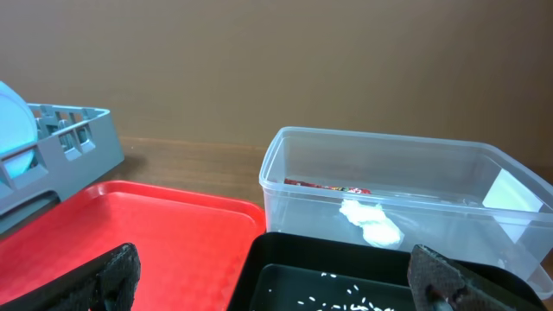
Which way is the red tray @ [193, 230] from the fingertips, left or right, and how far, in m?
Left 0.110 m.
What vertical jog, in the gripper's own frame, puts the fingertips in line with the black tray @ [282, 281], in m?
Down 0.182 m.
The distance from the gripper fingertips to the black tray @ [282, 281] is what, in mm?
Around 236 mm.
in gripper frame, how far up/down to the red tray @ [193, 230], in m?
Down 0.178 m.
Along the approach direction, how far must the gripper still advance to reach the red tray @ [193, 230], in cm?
Around 22.8 cm.
